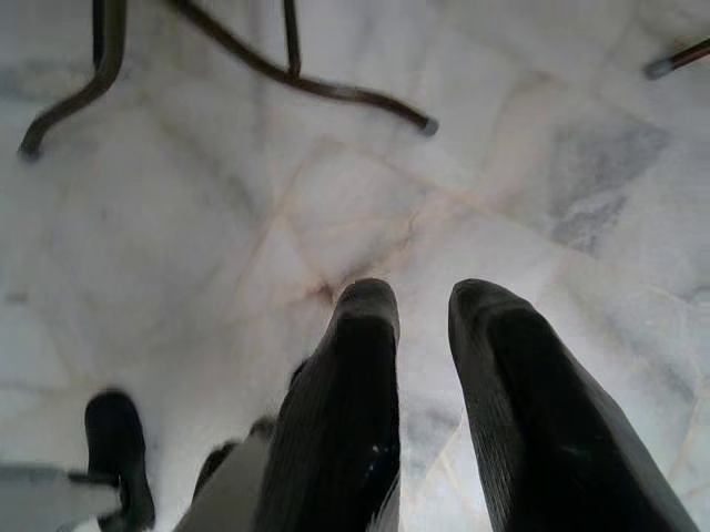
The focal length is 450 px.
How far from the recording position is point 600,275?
684mm

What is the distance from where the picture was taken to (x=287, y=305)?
0.665 metres

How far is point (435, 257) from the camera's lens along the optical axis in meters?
0.680

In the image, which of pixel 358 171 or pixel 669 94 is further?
pixel 669 94

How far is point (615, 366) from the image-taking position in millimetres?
664

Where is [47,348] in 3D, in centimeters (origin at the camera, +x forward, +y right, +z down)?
(65.6, -46.0, 12.5)

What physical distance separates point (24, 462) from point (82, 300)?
23.4 centimetres

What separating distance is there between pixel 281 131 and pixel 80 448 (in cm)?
55.4

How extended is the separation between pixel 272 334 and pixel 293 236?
0.491 feet

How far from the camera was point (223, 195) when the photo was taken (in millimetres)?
699

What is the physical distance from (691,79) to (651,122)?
0.445ft

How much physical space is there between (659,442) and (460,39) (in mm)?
729

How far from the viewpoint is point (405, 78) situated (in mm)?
759

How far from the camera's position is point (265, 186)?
700 mm

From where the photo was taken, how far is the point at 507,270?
680 millimetres

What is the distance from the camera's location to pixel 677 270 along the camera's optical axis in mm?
689

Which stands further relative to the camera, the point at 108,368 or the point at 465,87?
the point at 465,87

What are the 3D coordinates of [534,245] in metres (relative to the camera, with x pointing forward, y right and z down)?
(0.688, 0.268, -0.028)

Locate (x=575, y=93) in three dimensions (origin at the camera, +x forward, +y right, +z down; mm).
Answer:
(793, 383, -302)

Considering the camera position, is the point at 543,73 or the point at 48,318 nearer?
the point at 48,318

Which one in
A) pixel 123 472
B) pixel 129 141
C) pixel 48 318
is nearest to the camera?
pixel 123 472

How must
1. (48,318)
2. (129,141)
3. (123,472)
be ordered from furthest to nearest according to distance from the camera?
(129,141) > (48,318) > (123,472)

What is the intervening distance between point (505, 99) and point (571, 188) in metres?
0.196
